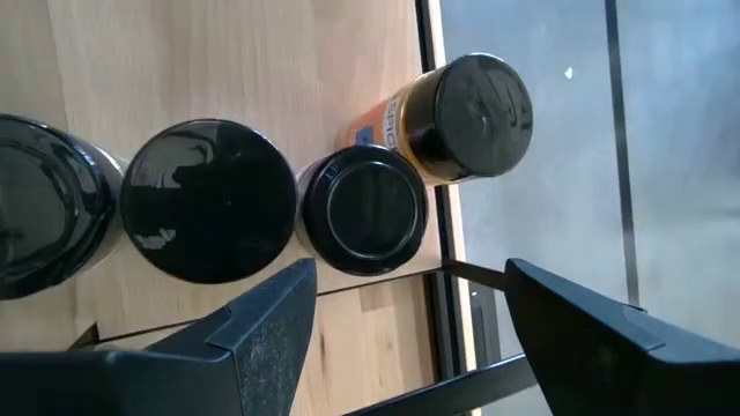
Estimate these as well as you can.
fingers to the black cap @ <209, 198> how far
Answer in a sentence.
Measured from the fingertips, the black cap @ <209, 198> is 2.3 inches away.
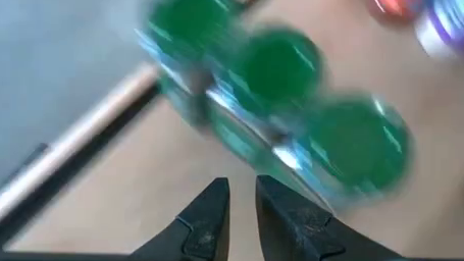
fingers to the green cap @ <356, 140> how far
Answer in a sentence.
Measured from the fingertips, the green cap @ <356, 140> is 2.2 inches away.
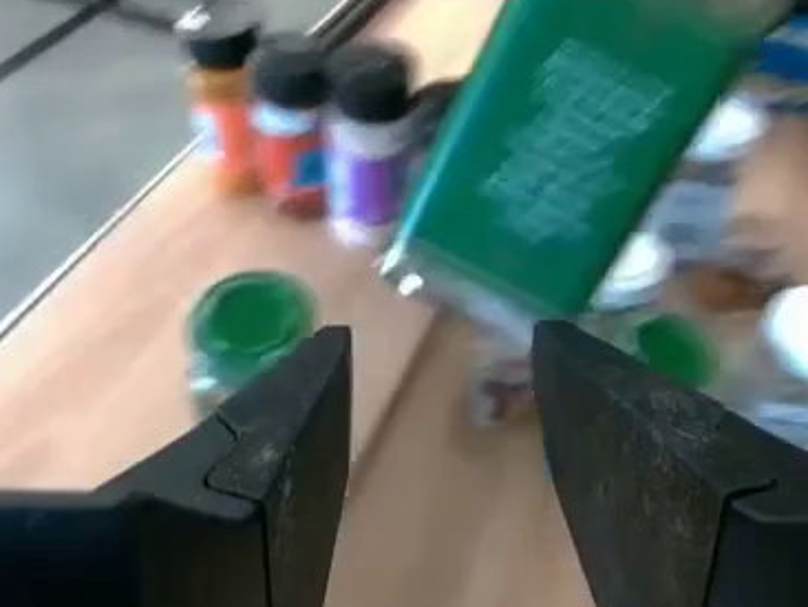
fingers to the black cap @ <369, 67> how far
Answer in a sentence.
Measured from the fingertips, the black cap @ <369, 67> is 10.0 inches away.
